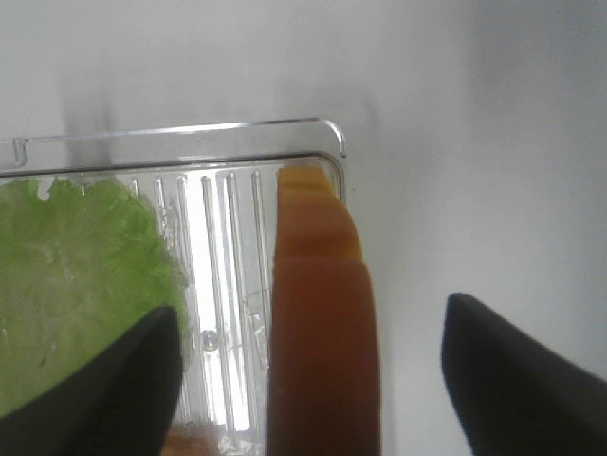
The lettuce located at 76,285 within 0.06 metres of the fingers' ends?
Options: Yes | No
-> No
The crust located at 318,332 within 0.08 metres of the fingers' ends?
Options: Yes | No
-> Yes
